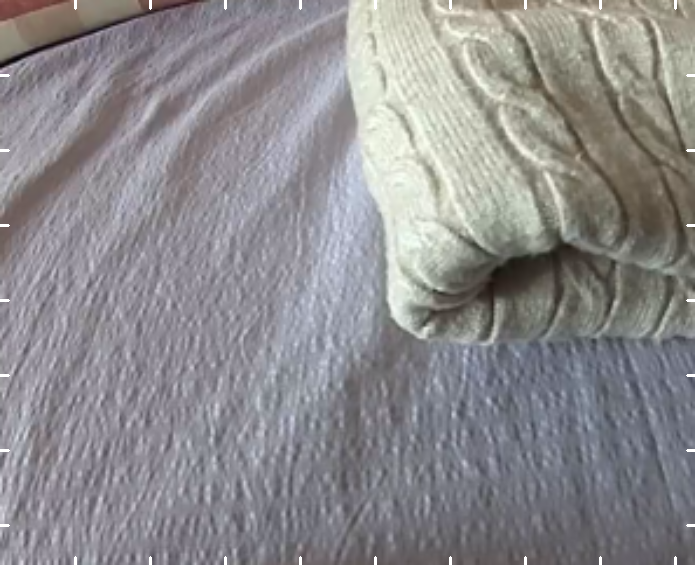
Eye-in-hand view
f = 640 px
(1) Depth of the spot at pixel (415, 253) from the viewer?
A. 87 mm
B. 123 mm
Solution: B. 123 mm
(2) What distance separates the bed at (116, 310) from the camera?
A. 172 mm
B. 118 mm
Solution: A. 172 mm
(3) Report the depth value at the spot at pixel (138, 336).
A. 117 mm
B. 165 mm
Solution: B. 165 mm
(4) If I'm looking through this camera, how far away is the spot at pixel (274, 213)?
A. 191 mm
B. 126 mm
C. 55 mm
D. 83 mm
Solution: A. 191 mm
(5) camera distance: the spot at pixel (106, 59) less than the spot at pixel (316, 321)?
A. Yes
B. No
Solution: B. No
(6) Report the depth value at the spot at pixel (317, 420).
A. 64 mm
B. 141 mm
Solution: B. 141 mm
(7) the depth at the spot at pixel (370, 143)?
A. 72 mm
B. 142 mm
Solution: B. 142 mm
